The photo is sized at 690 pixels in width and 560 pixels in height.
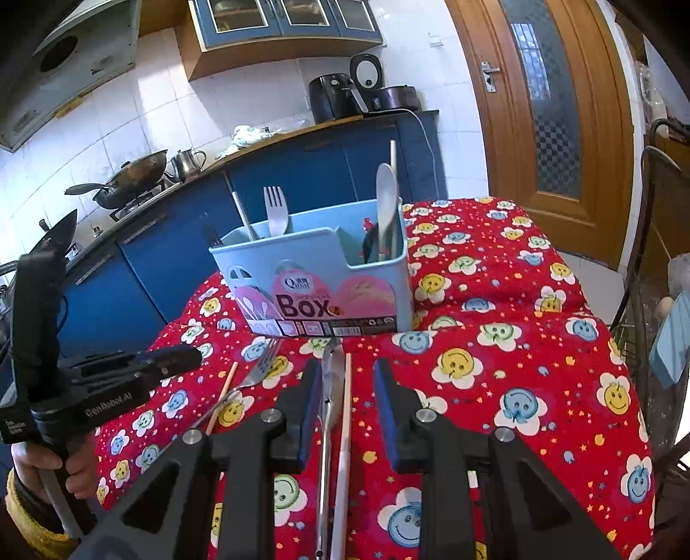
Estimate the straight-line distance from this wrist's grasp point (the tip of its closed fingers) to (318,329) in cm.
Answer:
13.1

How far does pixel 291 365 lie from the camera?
23.3cm

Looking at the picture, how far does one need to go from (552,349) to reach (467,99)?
1.48 metres

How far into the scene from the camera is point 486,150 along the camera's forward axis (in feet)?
3.65

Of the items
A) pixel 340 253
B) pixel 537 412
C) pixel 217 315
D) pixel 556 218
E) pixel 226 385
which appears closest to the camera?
pixel 537 412

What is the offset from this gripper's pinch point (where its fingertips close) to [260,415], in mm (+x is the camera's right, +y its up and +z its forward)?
(-29, -1, -52)

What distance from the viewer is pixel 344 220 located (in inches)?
9.82

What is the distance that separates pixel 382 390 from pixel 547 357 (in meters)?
0.15

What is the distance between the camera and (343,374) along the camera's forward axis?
0.683ft

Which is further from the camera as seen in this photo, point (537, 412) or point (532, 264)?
point (532, 264)

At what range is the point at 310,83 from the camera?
98.3cm

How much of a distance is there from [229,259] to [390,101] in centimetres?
138.6

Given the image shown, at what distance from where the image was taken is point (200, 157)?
90.8 cm

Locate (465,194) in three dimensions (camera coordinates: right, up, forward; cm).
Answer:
(73.3, 63.8, 141.0)

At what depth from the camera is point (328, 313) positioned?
0.790ft

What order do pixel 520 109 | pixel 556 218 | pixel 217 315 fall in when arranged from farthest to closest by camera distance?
pixel 556 218 > pixel 520 109 > pixel 217 315

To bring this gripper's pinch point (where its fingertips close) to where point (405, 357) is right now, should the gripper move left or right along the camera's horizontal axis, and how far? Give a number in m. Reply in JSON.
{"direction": "right", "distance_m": 0.047}

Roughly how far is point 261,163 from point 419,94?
114.1 centimetres

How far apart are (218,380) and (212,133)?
48.78 inches

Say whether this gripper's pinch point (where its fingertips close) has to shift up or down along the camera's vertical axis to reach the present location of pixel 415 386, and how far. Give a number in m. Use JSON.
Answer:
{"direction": "down", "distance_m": 0.028}

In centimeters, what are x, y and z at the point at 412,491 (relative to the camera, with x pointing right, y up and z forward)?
(3.9, -11.3, 12.2)

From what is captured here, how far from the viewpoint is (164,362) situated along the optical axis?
0.506 feet

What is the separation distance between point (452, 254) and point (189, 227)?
692 millimetres

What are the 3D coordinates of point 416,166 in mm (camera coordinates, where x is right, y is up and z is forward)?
(370, 694, 1224)

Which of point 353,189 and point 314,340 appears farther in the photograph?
point 353,189

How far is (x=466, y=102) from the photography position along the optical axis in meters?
1.02
